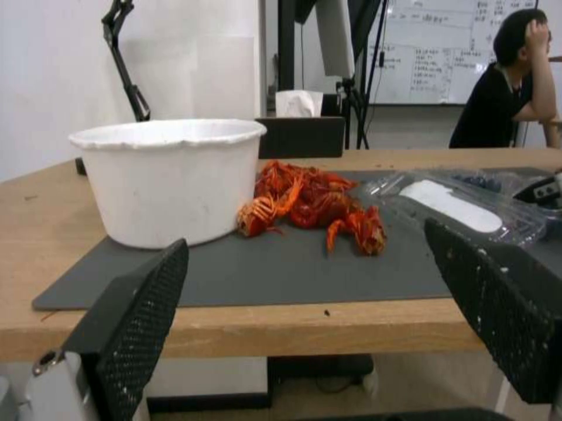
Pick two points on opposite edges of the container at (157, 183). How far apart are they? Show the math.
Actual span ~ 17.9 cm
Opposite edges: (92, 190), (255, 175)
Span in pixels = sqrt((255 - 92)**2 + (190 - 175)**2) = 164 px
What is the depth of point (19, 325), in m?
0.22
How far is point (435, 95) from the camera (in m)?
2.68
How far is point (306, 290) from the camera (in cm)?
24.9
